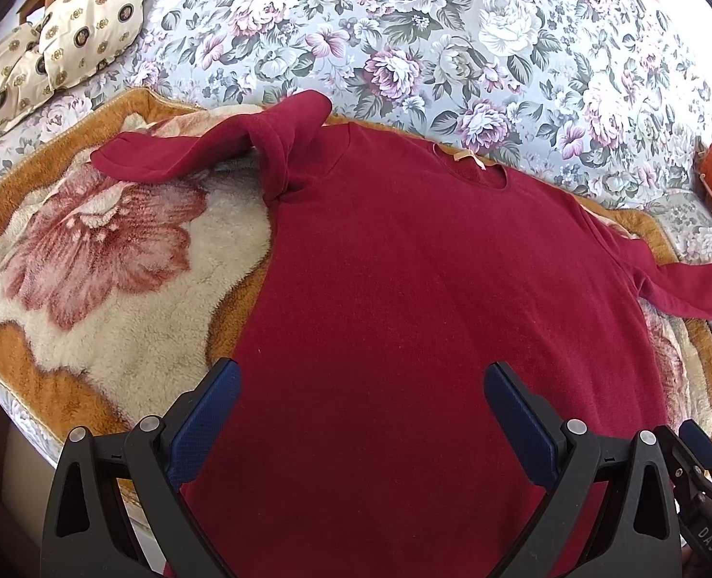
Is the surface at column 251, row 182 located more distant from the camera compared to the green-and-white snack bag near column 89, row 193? I can't spot any green-and-white snack bag.
